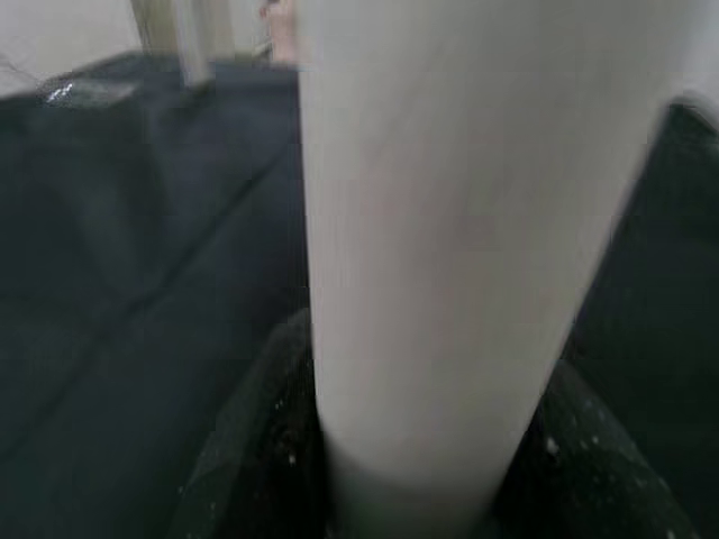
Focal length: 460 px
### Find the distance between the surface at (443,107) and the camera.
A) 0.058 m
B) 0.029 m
A) 0.058 m

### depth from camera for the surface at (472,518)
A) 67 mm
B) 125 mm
A) 67 mm

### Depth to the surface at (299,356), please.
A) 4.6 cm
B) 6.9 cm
B) 6.9 cm

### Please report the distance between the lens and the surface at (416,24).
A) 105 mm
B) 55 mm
B) 55 mm

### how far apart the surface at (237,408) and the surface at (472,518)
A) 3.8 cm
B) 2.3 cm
A) 3.8 cm

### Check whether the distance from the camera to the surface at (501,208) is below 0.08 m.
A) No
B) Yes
B) Yes

